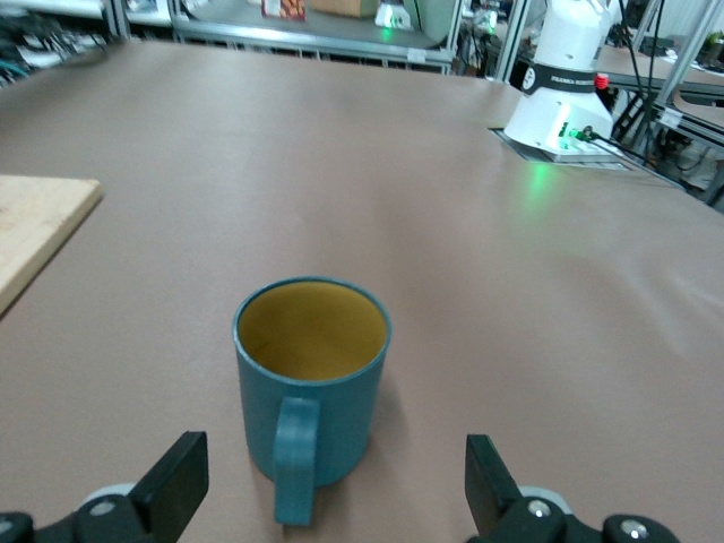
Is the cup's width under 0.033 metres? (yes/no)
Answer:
no
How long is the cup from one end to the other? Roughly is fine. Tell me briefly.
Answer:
The object referred to as the cup is roughly 0.12 metres long.
